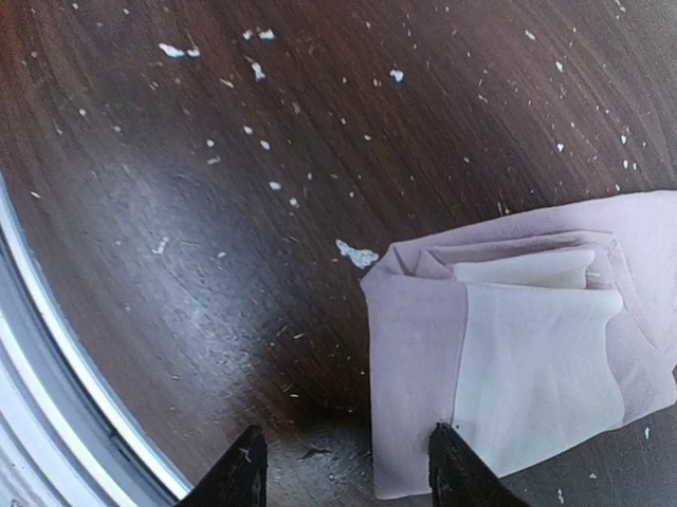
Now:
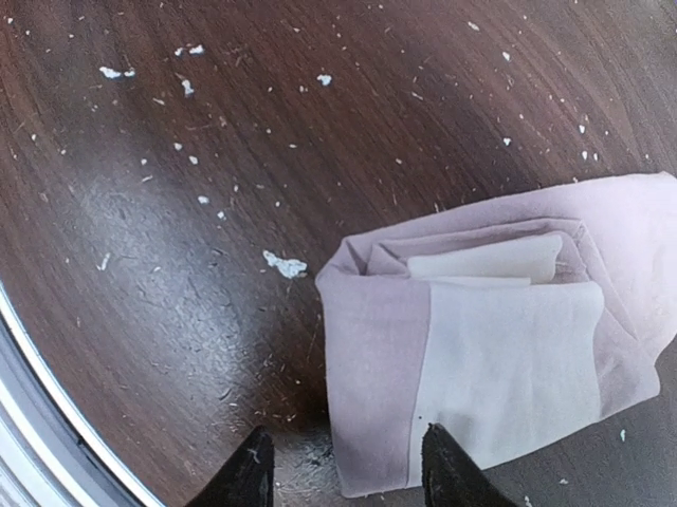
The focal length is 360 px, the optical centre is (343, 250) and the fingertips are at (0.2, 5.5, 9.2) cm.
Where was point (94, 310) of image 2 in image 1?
[147, 295]
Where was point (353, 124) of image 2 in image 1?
[425, 120]
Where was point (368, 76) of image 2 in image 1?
[438, 75]
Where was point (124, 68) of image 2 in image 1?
[187, 46]
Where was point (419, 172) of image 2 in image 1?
[484, 172]
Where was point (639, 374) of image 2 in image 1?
[659, 383]
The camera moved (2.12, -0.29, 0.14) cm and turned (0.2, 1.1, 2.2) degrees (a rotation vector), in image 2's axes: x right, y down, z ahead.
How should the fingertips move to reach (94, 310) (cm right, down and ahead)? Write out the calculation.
Match in image 1: (147, 295)
Lens distortion: too large to triangulate
Depth by eye ≈ 10.8 cm
Right of the camera ≈ -9.0 cm
Down from the camera ≈ 2.2 cm
From the fingertips = (right, down, depth) − fingertips = (-9.0, 2.2, 10.8) − (0.2, 5.5, 9.2) = (-9.2, -3.3, 1.6) cm
Would closing now pinch that exact spot? no
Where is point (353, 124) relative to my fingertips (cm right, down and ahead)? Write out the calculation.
Match in image 1: (425, 120)
Lens distortion: small
With the camera's turn undone = (425, 120) rotated by (-0.2, -1.1, -2.2) degrees = (413, 119)
Shift in x = 413 − 353 = 60 px
Pixels from centre = 413 − 343 = 70 px
Depth = (focal length × move right − pixels from centre × move ahead) ÷ shift = (360 × 2.12 − 70 × 0.14) ÷ 60 = (763.2 − 9.8) ÷ 60 = 753.4 ÷ 60 = 12.6 cm
Right of the camera ≈ 0.4 cm
Down from the camera ≈ -4.6 cm
From the fingertips = (right, down, depth) − fingertips = (0.4, -4.6, 12.6) − (0.2, 5.5, 9.2) = (0.2, -10.1, 3.4) cm
Would closing now pinch that exact spot? no
